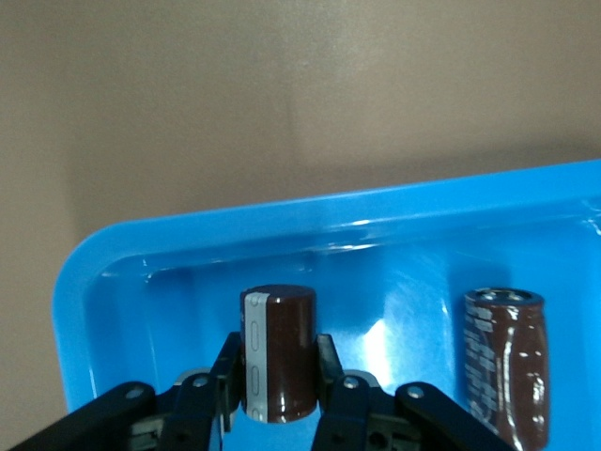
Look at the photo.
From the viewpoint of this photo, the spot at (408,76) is 16.5 centimetres away.
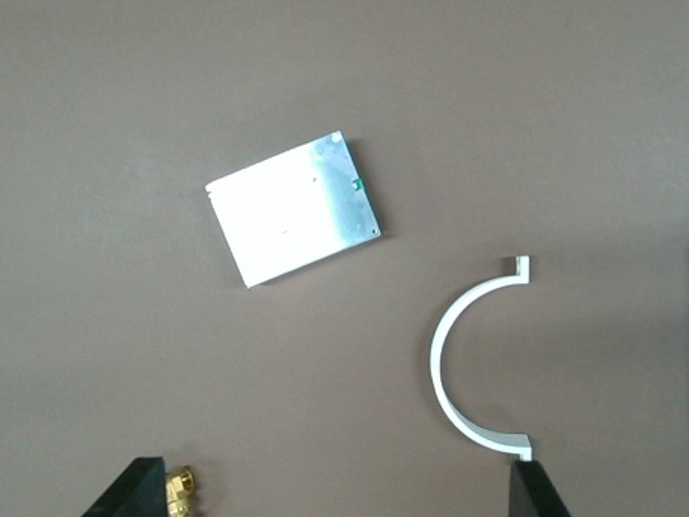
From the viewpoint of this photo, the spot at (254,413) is 57.4 centimetres away.
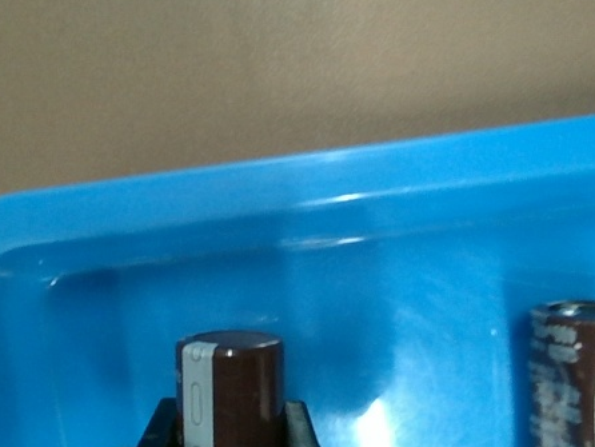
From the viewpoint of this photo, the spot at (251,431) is 12.6 centimetres away.
